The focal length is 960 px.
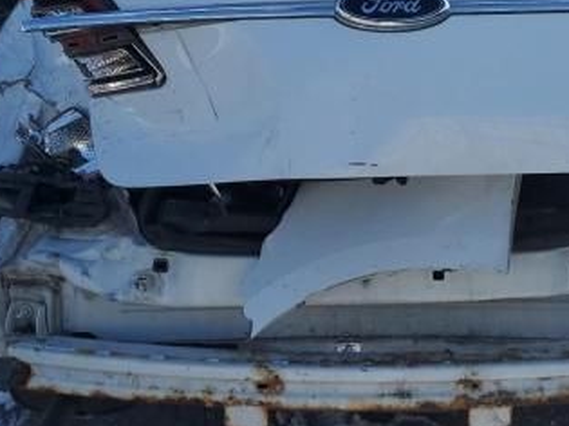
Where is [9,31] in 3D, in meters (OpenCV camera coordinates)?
(-0.89, -0.60, 3.20)

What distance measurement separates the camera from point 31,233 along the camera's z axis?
2.40 meters

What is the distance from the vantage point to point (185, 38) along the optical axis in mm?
2105

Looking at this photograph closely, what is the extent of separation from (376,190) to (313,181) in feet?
0.52

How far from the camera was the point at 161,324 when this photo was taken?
233 cm

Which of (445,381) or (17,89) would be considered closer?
(445,381)

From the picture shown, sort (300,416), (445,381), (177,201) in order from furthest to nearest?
(300,416)
(177,201)
(445,381)

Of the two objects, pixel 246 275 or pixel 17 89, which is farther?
pixel 17 89

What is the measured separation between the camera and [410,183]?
2.26m

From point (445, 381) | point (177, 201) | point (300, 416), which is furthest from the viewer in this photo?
point (300, 416)

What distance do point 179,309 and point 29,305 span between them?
358 millimetres

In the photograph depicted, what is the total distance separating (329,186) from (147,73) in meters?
0.50

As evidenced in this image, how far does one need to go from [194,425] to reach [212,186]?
897 millimetres

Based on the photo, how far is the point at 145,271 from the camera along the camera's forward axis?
7.52ft

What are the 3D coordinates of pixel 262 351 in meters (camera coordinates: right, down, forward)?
(-0.05, 0.31, 2.19)

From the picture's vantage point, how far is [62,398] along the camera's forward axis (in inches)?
92.8

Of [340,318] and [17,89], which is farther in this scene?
[17,89]

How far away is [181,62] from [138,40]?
110 mm

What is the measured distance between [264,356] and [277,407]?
12cm

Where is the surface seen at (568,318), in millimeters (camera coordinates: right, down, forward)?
(671, 251, 2239)

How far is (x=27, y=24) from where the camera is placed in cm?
220

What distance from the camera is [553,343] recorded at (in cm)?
213

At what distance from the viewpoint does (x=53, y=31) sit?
2.16 meters
